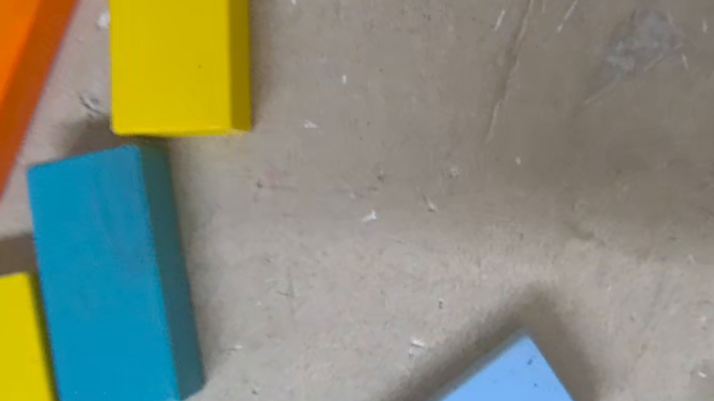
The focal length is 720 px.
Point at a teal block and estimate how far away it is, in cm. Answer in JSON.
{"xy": [113, 279], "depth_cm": 17.2}
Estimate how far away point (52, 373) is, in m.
0.17
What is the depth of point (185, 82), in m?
0.17
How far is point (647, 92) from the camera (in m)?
0.18
